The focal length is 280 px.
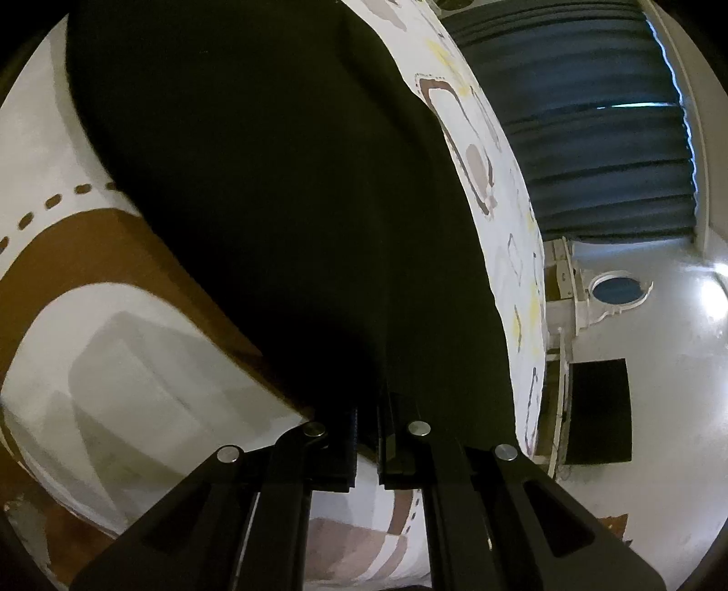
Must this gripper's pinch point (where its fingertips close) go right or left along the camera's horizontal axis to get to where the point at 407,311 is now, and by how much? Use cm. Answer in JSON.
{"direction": "right", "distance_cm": 2.5}

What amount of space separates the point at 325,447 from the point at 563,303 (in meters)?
2.552

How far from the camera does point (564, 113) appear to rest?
68.24 inches

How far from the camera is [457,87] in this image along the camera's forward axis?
0.468m

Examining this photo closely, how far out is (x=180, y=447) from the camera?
0.065 metres

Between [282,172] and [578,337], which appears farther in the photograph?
[578,337]

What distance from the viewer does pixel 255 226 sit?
0.287 feet

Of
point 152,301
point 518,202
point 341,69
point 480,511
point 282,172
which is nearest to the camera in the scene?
point 480,511

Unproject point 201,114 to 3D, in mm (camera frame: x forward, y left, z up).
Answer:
(70, 60, 68)

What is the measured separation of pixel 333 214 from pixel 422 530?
9.38 inches

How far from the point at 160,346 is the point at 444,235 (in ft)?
0.639

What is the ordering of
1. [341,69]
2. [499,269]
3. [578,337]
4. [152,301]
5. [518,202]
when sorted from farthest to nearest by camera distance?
[578,337] > [518,202] > [499,269] > [341,69] > [152,301]

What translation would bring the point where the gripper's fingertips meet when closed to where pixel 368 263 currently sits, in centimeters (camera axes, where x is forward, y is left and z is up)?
(0.3, -0.2, 5.3)

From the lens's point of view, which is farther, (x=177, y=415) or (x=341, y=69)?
(x=341, y=69)

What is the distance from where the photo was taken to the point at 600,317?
1.988 metres

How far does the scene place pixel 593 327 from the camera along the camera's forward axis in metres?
1.972

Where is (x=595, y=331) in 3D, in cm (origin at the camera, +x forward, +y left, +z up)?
(193.8, -215.2, -28.0)

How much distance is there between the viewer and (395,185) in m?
0.161

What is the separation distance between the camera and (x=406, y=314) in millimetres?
160

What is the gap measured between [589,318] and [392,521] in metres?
2.888

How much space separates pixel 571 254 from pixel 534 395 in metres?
2.649

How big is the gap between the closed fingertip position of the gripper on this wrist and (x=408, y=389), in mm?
40

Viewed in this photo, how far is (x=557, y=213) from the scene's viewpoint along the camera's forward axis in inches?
99.60

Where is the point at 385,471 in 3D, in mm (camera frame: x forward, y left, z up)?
(68, -5, -48)

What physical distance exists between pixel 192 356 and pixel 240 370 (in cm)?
1.9

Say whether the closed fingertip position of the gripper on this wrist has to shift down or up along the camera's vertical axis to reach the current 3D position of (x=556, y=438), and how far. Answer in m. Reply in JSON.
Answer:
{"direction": "down", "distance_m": 0.819}

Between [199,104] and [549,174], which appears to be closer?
[199,104]
